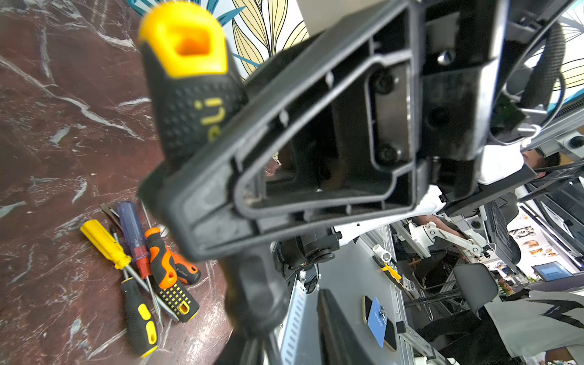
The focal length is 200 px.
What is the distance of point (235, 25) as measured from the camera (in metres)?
0.546

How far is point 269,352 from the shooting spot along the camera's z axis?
0.068 meters

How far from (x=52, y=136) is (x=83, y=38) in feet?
0.757

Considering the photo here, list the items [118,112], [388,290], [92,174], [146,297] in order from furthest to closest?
1. [388,290]
2. [118,112]
3. [92,174]
4. [146,297]

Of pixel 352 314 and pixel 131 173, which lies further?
pixel 352 314

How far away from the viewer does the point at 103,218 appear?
0.279m

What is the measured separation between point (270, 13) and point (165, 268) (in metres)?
0.570

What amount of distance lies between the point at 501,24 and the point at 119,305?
37.5 centimetres

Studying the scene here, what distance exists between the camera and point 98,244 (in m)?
0.249

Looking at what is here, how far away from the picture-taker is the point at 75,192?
0.893ft

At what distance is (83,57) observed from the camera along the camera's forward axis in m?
0.369

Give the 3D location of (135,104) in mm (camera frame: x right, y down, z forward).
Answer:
(-303, -141, 398)

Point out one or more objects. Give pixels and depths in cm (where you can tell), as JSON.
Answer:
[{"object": "lit screen", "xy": [551, 271]}, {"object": "office chair", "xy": [472, 286], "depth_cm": 170.4}]

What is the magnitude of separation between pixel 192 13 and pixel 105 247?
31.0cm

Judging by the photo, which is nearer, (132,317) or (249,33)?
(132,317)

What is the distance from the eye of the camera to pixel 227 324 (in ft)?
1.057

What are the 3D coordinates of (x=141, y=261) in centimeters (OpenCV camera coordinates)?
(-19.4, 9.7, 26.5)

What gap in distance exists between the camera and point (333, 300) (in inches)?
3.30
